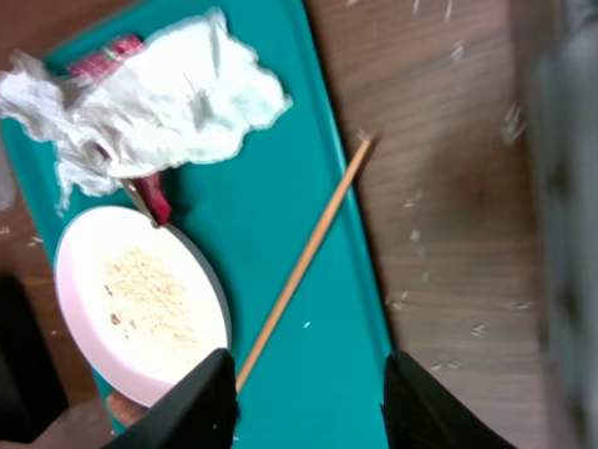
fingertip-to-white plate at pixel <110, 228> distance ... 28cm
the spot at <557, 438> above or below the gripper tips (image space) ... below
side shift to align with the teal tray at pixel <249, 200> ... left by 4cm
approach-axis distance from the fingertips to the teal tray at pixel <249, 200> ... 20cm
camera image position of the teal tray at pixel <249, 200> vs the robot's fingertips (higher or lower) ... higher
